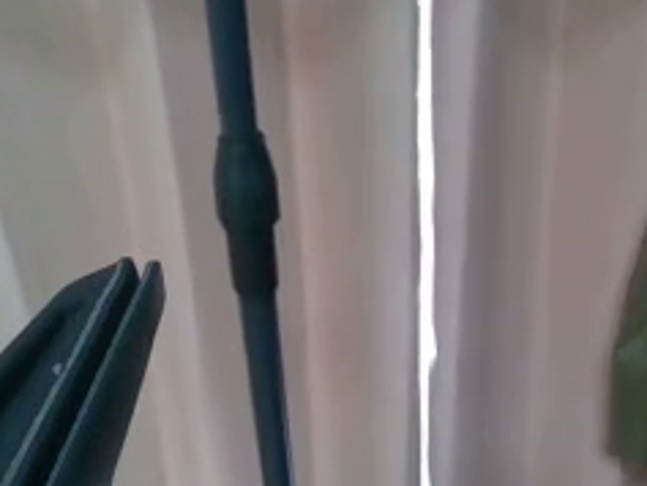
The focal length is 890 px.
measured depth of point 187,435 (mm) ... 1077
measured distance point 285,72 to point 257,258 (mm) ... 291
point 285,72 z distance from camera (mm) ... 817
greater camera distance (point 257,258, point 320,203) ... point 320,203
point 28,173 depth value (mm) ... 905
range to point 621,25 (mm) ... 760
